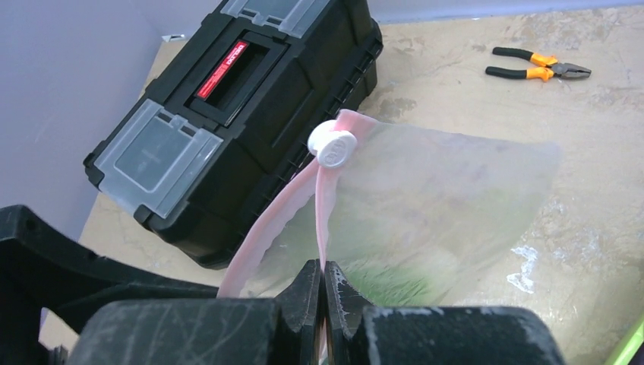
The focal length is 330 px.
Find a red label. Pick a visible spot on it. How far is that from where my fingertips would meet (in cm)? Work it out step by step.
Where the fingertips would meet: pixel (322, 268), depth ~ 14.6 cm
Red label: pixel (240, 47), depth ~ 40.8 cm
Forward = object depth - fingertip depth = 40.8 - 14.6 = 26.2 cm
Right of the fingertips ~ -10.6 cm
Down from the fingertips ~ -20.9 cm
Straight-line distance = sqrt(forward**2 + right**2 + down**2) = sqrt(26.2**2 + (-10.6)**2 + (-20.9)**2) = 35.2 cm
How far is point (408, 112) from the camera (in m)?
0.551
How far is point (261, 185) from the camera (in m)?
0.416
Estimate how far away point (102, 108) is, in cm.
67.5
